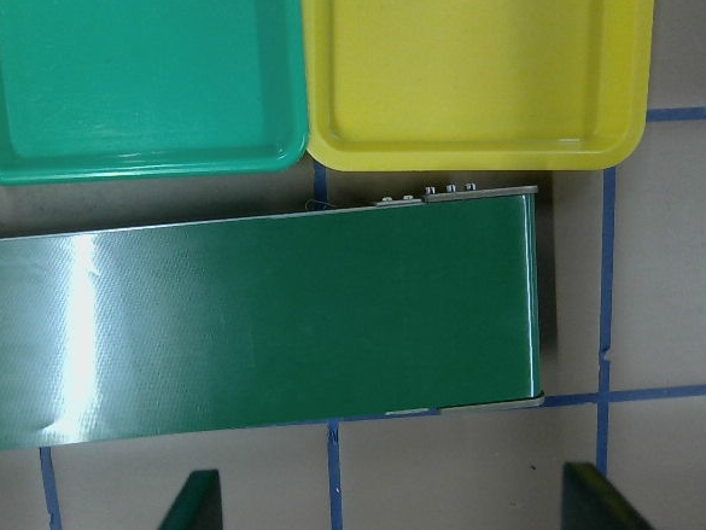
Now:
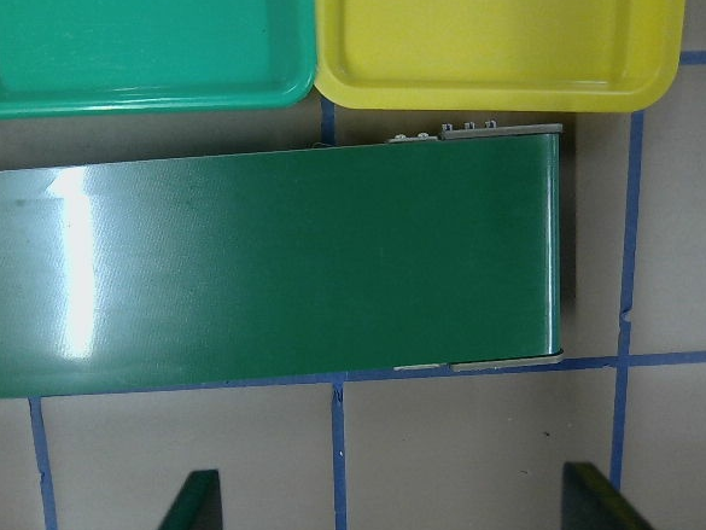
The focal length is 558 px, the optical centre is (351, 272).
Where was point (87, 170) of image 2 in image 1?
[96, 236]
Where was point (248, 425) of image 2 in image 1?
[248, 466]
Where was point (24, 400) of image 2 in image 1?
[34, 449]
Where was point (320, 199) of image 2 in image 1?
[314, 259]
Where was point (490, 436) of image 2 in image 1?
[479, 471]
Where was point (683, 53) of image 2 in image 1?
[649, 111]
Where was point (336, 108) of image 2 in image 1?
[327, 170]
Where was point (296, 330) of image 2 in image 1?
[293, 380]
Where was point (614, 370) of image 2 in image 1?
[596, 405]
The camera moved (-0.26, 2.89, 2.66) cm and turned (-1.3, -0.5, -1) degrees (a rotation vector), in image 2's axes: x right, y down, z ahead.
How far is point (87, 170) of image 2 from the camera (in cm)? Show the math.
In image 1: (96, 236)
Lens distortion: small
Corrected for the turn = (96, 236) rotated by (1.3, 0.5, 1) degrees = (102, 219)
Shift in y = 219 − 170 = 49 px
Pixels from centre = 219 − 272 = -53 px
Depth = (focal length × move down − pixels from centre × move ahead) ÷ shift = (558 × 2.89 − (-53) × 2.66) ÷ 49 = (1612.62 − (-140.98)) ÷ 49 = 1753.6 ÷ 49 = 35.8 cm
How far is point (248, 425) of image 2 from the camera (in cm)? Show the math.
In image 1: (248, 466)
Lens distortion: small
Corrected for the turn = (248, 466) rotated by (1.3, 0.5, 1) degrees = (251, 450)
Shift in y = 450 − 425 = 25 px
Pixels from centre = 450 − 272 = 178 px
Depth = (focal length × move down − pixels from centre × move ahead) ÷ shift = (558 × 2.89 − 178 × 2.66) ÷ 25 = (1612.62 − 473.48) ÷ 25 = 1139.14 ÷ 25 = 45.6 cm
